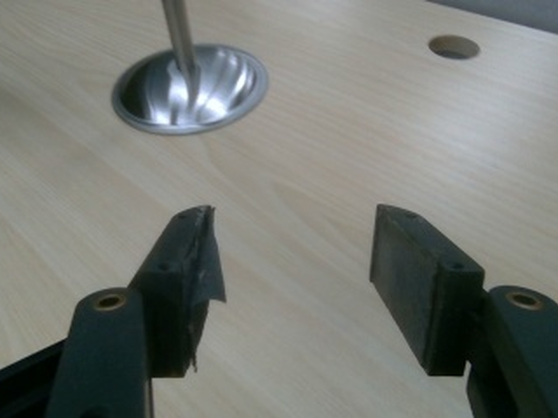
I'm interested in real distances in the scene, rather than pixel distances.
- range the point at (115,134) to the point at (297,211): 17 cm.
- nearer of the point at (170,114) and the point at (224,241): The point at (224,241).
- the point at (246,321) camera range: 21 cm.
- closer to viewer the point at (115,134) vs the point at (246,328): The point at (246,328).
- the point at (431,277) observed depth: 7 cm.
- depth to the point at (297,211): 25 cm.
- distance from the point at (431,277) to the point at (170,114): 29 cm.
